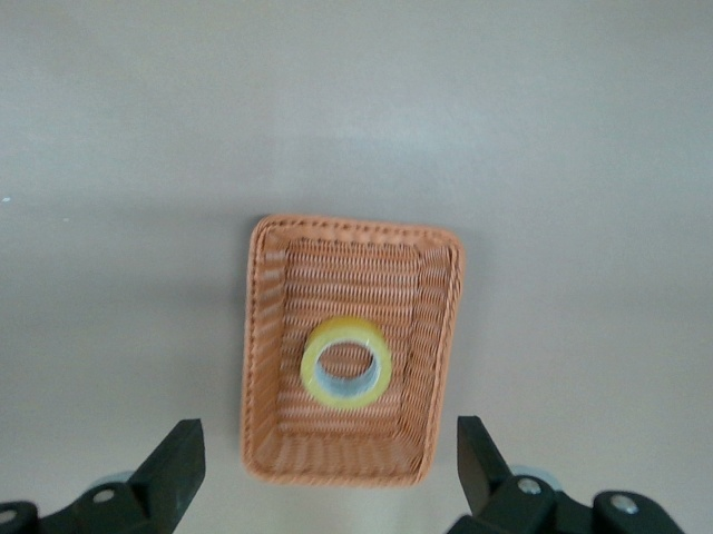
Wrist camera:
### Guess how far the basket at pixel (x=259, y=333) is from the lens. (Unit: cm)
51.5 centimetres

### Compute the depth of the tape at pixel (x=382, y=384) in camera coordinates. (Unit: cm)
53.6 centimetres

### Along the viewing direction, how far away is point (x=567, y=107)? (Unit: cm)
52.8 centimetres

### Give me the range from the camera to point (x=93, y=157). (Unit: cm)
50.8 centimetres

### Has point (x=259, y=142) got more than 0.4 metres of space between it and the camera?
yes

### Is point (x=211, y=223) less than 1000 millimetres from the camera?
yes

